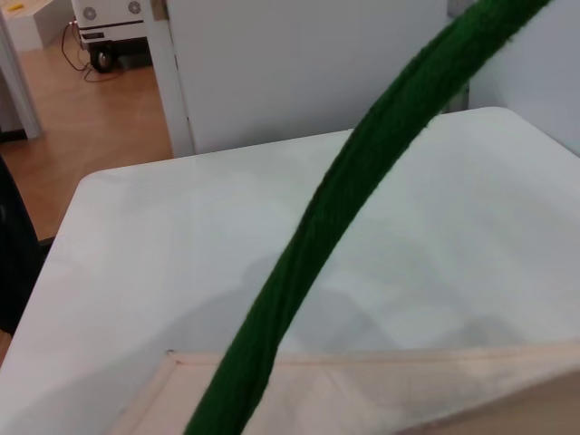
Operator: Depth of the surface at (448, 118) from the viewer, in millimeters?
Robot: The camera is 802 millimeters from the surface at (448, 118).
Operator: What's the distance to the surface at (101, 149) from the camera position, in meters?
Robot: Approximately 2.357 meters.
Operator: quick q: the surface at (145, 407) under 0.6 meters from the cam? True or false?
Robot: true
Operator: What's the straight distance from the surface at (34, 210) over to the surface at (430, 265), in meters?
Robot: Estimated: 1.804 meters.
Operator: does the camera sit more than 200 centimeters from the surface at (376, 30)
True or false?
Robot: false
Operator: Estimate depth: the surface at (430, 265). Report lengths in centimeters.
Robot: Depth: 52.4 centimeters.
